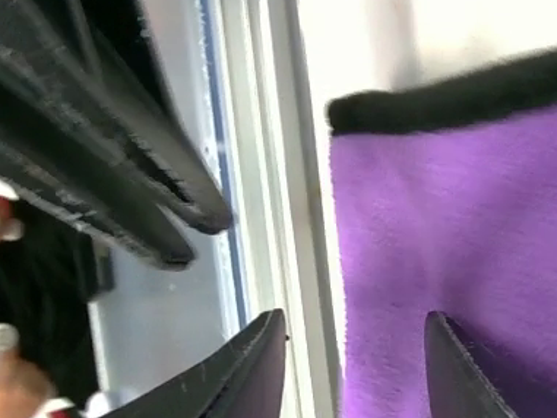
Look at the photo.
lens-to-spot at (532, 285) distance: 11 centimetres
the spot at (135, 72) depth estimate: 14 centimetres
depth of the spot at (244, 41): 27 centimetres
camera depth of the spot at (506, 183): 12 centimetres
